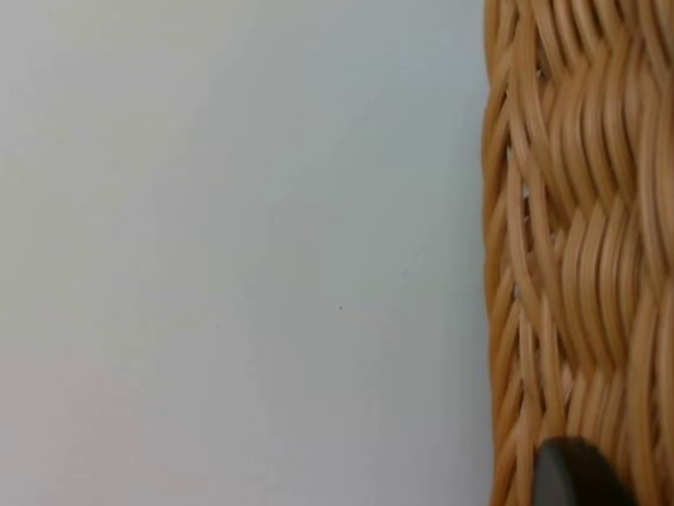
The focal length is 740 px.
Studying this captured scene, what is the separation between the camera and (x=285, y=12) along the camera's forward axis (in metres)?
0.28

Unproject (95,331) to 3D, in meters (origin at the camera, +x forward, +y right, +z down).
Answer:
(0.235, -0.076, 0.025)

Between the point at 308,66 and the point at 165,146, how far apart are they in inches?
2.55

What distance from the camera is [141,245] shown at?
0.24 metres

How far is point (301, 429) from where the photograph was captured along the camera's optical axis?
0.870 feet

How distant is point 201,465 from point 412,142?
14.8 centimetres

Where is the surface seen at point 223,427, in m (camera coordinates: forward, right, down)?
(0.252, -0.039, 0.060)

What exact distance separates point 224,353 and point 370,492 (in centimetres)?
7.8

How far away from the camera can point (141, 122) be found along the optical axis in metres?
0.25

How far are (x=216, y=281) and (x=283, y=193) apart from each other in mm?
42

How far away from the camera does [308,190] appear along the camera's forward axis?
276mm

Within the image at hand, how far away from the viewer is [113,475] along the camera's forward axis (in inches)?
9.20

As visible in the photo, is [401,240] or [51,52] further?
[401,240]

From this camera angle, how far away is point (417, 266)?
29.5 cm

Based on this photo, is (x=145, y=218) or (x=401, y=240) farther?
(x=401, y=240)

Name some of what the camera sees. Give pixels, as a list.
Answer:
- woven basket wall (608, 215)

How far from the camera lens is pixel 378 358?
0.927 feet
